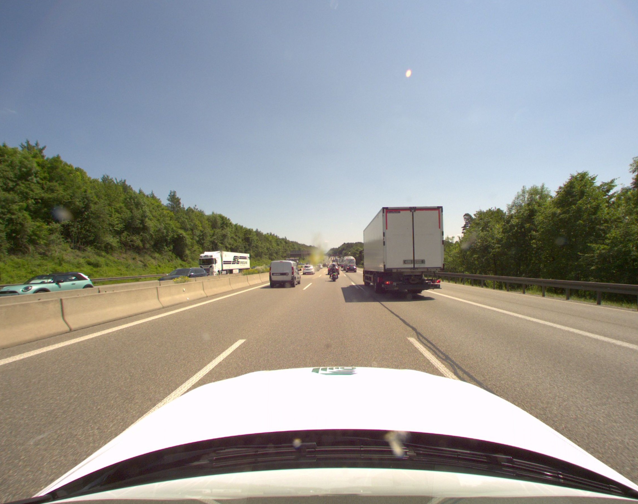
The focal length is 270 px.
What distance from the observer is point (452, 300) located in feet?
35.5

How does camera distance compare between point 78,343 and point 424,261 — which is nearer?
point 78,343

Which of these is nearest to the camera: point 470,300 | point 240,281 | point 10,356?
point 10,356

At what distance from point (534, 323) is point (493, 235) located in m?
23.8

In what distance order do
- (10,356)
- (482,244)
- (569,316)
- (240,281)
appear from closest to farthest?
1. (10,356)
2. (569,316)
3. (240,281)
4. (482,244)

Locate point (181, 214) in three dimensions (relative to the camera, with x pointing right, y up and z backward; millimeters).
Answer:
(-34329, 9245, -70541)

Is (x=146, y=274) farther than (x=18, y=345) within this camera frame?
Yes

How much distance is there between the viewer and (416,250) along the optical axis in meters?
11.1

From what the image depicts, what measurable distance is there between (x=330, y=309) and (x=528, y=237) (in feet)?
78.5

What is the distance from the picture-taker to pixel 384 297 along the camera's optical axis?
39.8 ft

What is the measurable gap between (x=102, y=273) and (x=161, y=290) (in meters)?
34.9

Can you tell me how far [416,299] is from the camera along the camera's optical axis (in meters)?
11.2

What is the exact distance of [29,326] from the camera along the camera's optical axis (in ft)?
19.7

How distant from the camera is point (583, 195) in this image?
17869 millimetres

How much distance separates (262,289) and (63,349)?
12664mm

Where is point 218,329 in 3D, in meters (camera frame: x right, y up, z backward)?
(-2.41, -1.86, -6.61)

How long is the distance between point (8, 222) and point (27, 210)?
505 centimetres

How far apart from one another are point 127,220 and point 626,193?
6136 cm

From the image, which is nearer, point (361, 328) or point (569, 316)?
point (361, 328)

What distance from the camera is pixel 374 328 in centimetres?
630

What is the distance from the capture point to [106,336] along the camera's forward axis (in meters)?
6.25

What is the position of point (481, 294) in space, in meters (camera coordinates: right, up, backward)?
(7.92, -2.03, -12.82)

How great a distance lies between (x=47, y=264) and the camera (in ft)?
107
